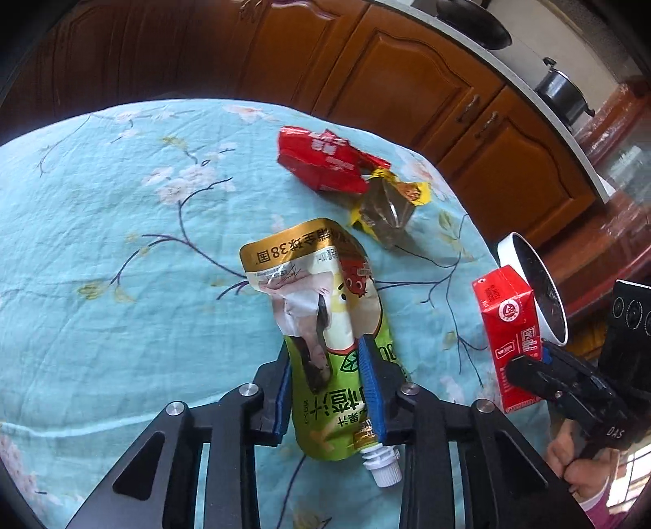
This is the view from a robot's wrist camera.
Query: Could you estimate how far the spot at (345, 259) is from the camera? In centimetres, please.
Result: 12.6
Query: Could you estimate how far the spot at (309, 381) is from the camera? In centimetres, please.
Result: 10.8
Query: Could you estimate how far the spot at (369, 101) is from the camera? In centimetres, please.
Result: 63.6
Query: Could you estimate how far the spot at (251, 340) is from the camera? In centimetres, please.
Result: 12.8
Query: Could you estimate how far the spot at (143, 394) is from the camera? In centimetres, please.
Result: 9.0
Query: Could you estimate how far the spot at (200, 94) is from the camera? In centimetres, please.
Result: 84.8
